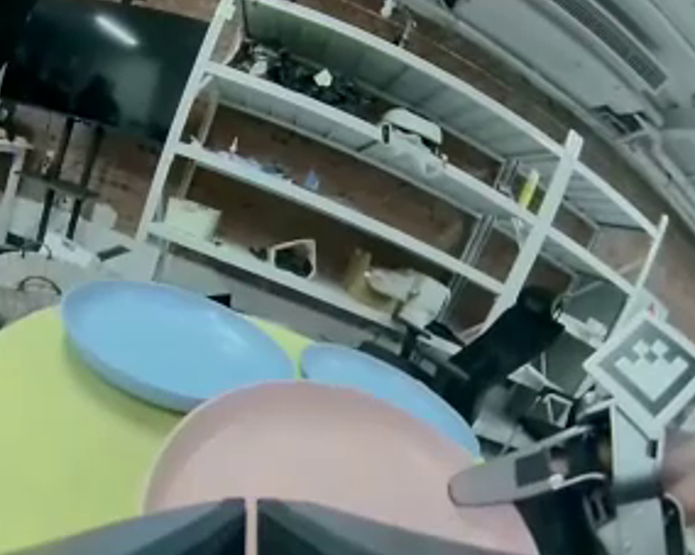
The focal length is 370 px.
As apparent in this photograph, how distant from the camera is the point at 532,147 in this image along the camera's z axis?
2.118m

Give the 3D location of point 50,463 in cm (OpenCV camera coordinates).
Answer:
(-16.6, 10.6, 14.9)

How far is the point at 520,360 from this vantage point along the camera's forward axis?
1.496 meters

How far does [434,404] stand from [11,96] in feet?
8.316

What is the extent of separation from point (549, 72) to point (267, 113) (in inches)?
78.10

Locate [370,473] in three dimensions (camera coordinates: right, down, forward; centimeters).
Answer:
(2.4, 15.3, 27.2)

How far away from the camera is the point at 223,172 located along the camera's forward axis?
2.228m

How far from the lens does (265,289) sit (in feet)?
7.940

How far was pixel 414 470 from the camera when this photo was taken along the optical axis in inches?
11.13

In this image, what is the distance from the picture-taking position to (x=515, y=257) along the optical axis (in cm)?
276.2

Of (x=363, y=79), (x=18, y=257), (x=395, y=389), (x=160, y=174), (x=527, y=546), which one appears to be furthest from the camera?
(x=363, y=79)

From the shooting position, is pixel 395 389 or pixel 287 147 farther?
pixel 287 147

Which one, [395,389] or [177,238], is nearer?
[395,389]

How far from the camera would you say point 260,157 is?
2272 millimetres

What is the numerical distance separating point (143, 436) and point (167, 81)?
2021 mm

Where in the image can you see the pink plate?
(331, 443)

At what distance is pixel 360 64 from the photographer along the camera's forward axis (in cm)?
200.5

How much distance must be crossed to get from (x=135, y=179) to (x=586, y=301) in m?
3.354
